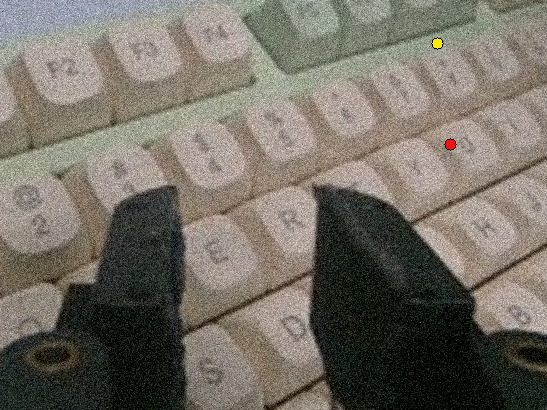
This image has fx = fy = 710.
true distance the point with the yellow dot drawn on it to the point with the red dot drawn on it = 4 cm
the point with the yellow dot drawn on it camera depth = 20 cm
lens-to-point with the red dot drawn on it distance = 17 cm
